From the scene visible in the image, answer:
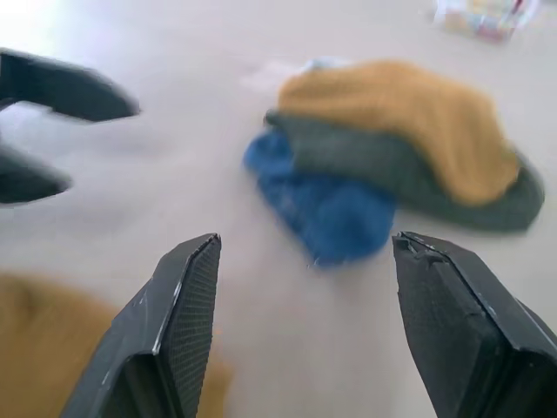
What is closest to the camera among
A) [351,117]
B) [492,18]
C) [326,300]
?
[326,300]

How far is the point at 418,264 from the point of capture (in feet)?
0.272

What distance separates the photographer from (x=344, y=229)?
181 millimetres

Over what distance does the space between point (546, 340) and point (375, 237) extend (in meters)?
0.126

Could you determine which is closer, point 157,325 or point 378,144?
point 157,325

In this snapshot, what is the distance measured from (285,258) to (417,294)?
0.110m

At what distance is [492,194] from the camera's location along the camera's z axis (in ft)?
0.648

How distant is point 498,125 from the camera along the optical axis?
0.211 meters

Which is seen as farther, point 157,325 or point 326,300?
point 326,300

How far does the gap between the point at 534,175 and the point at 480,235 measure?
73 millimetres

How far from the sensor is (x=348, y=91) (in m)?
0.223

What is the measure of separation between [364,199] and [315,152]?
3.8 cm

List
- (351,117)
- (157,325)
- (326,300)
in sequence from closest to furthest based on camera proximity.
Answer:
(157,325) < (326,300) < (351,117)

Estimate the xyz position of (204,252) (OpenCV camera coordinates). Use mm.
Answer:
(-17, 11, 85)

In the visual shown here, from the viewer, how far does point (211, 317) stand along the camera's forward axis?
0.090 m

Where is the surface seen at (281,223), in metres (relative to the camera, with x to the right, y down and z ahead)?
(0.005, 0.009, 0.206)

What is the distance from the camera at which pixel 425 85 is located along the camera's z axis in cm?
21.4

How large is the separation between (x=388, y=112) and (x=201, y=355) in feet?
0.571

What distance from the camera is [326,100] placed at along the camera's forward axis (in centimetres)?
22.5

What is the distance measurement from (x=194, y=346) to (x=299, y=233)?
118mm

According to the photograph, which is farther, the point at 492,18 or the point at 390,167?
the point at 492,18

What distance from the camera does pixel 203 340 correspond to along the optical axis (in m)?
0.079

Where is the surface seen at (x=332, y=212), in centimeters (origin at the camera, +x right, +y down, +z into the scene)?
(3.2, 0.2, 18.5)
